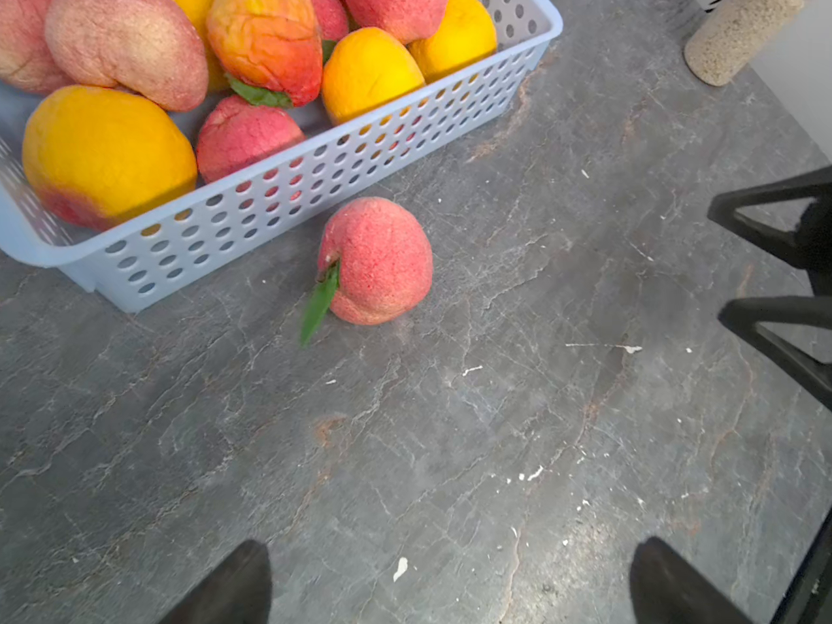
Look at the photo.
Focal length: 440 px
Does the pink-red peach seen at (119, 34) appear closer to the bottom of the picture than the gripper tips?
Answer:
no
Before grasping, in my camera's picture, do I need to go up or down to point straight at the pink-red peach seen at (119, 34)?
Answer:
up
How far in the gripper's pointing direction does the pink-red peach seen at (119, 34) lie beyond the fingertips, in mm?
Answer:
167
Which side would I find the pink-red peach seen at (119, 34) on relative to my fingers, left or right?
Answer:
left
